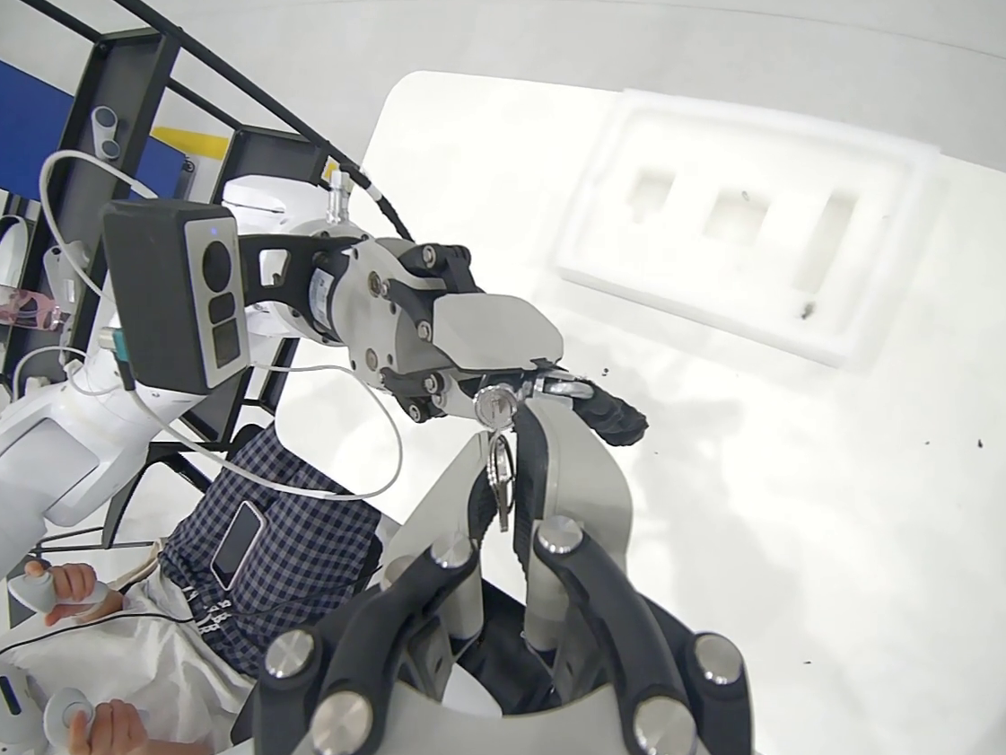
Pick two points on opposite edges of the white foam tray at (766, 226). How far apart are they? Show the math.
Physical span: about 31.8 cm
Edges: (590, 160), (897, 261)
Span in pixels = sqrt((897 - 590)^2 + (261 - 160)^2) = 323 px
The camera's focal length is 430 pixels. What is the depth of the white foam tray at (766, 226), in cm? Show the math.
Depth = focal length * physical span / span in pixels = 430 * 31.8 / 323 = 42.3 cm
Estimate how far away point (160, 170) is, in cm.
165.4
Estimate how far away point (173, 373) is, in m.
0.16
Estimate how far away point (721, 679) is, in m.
0.07
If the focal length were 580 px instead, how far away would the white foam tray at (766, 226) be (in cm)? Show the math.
Depth = focal length * physical span / span in pixels = 580 * 31.8 / 323 = 57.1 cm
